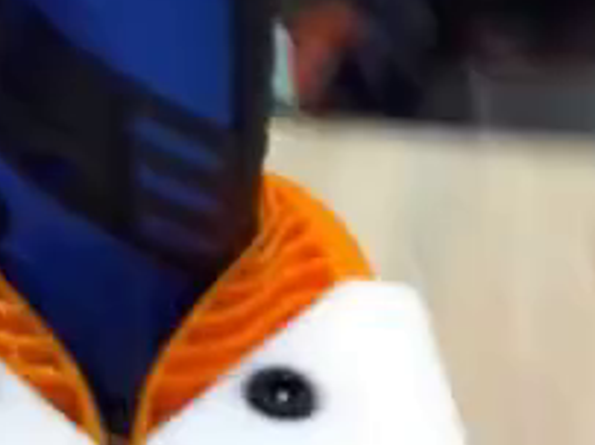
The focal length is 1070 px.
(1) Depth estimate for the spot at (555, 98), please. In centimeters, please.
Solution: roughly 125.5 centimeters
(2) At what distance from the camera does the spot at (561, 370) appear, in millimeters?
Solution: roughly 732 millimeters
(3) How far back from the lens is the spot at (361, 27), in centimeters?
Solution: roughly 108.4 centimeters
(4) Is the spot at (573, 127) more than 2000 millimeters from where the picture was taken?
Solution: no
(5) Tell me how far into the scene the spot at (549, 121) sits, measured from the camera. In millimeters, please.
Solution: roughly 1215 millimeters
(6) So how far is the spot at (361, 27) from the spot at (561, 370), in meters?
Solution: roughly 0.463 meters
